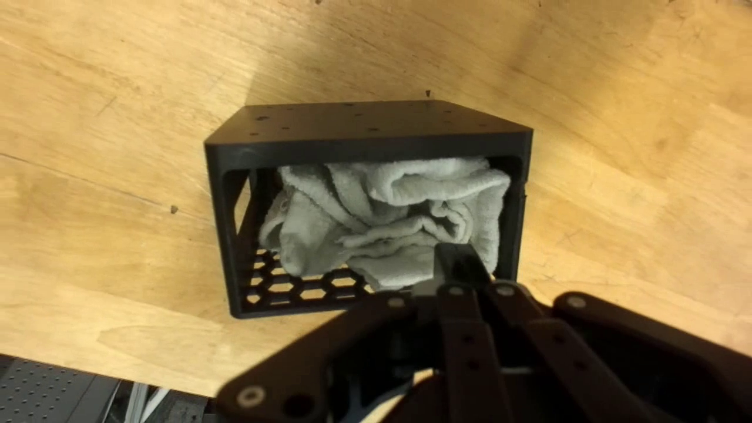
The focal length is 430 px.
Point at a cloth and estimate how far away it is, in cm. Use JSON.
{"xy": [385, 220], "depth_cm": 20.6}
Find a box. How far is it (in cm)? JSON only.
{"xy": [365, 150], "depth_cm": 16.9}
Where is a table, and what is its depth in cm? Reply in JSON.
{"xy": [117, 264], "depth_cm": 30.7}
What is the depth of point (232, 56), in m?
0.273
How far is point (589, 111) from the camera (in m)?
0.327
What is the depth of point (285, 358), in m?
0.096
